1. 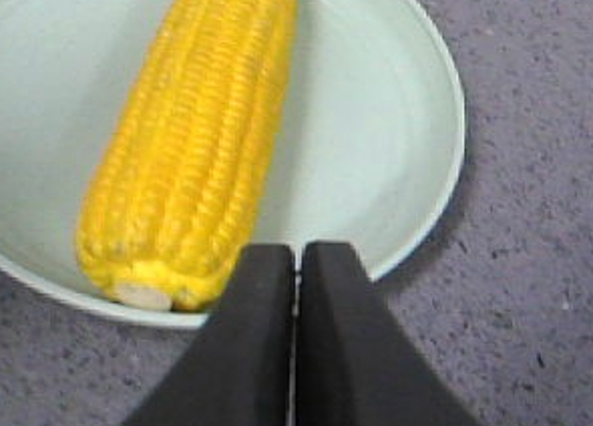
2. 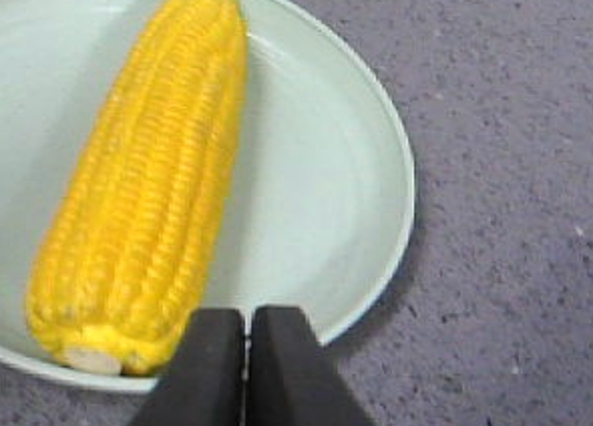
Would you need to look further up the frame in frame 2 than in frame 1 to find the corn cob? No
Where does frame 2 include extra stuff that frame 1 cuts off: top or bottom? Top
